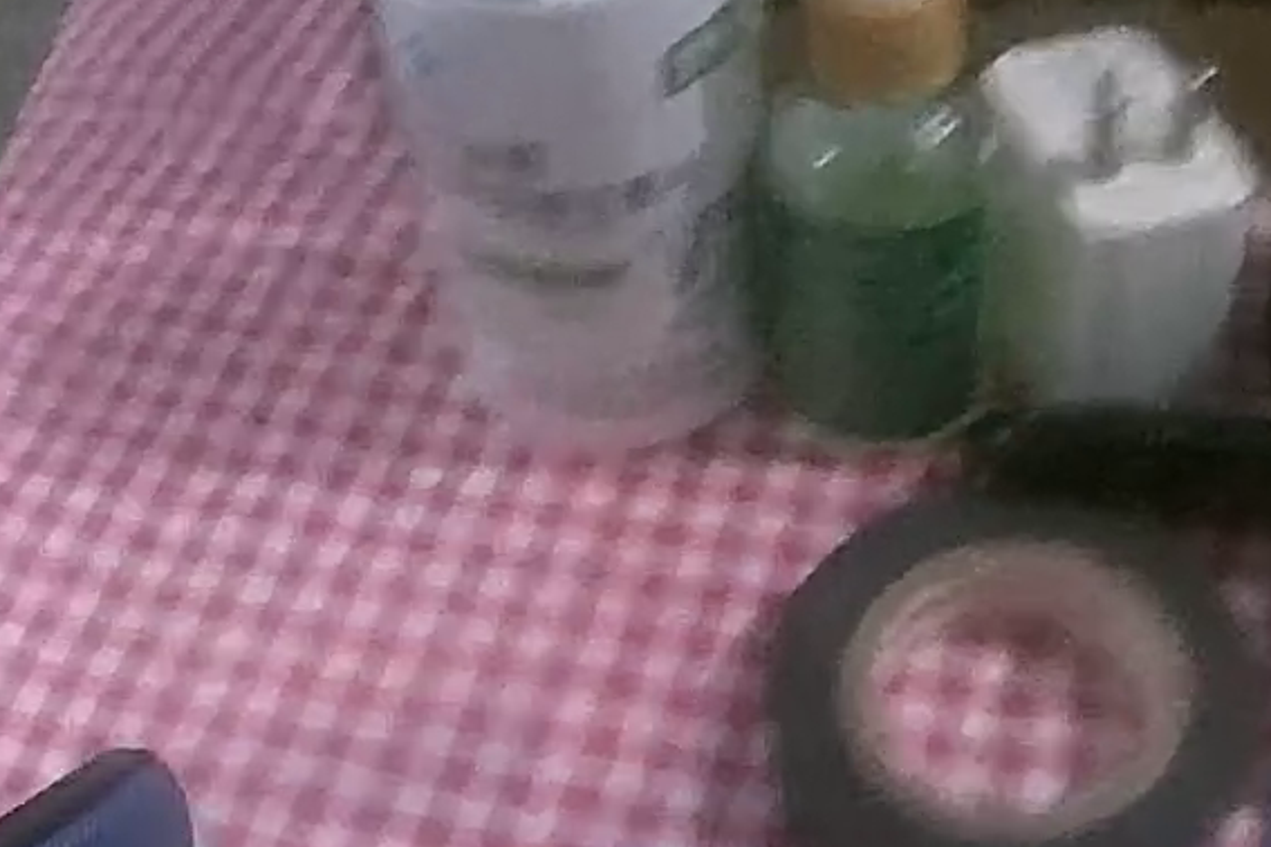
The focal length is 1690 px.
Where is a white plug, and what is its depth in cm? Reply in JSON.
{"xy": [1117, 205], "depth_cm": 22.7}
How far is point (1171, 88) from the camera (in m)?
0.242
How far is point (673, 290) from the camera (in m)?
0.238
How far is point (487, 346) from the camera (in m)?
0.252
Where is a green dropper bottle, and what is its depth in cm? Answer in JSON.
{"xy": [879, 182], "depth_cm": 22.3}
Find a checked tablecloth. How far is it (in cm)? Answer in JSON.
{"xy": [366, 608], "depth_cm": 24.6}
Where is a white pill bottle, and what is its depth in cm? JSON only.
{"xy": [568, 70], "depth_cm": 20.7}
